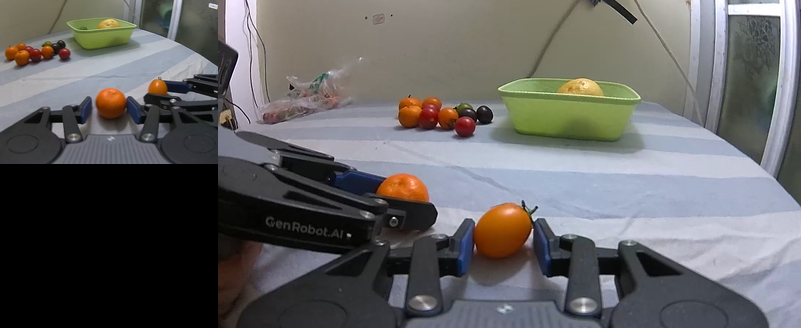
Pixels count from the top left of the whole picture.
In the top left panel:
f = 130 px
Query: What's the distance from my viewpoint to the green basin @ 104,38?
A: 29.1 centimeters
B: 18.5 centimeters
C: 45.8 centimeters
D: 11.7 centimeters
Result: A
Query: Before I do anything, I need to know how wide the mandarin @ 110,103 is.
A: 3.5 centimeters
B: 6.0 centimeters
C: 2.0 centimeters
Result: A
